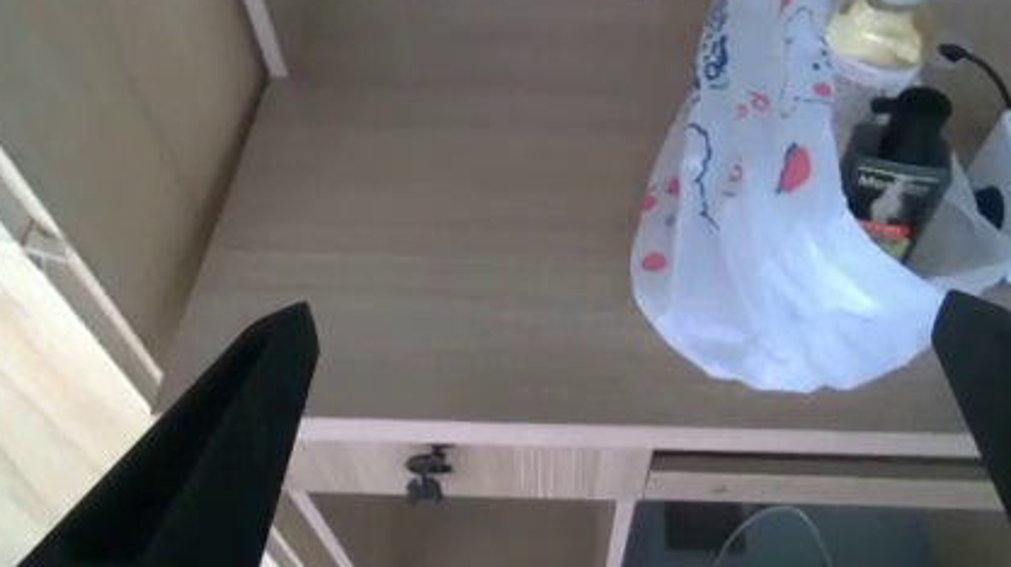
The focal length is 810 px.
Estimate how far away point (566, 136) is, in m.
0.635
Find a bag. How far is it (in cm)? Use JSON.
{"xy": [772, 294], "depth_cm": 44.8}
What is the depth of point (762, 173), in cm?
45.2
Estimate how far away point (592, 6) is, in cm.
73.4
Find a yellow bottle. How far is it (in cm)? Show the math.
Position in the image: (883, 25)
Endpoints: (837, 14), (918, 68)
Apparent span = sqrt((918 - 837)^2 + (68 - 14)^2) = 97 px
True span: about 5.9 cm
Depth = focal length * true span / apparent span = 810 * 5.9 / 97 = 49.3 cm
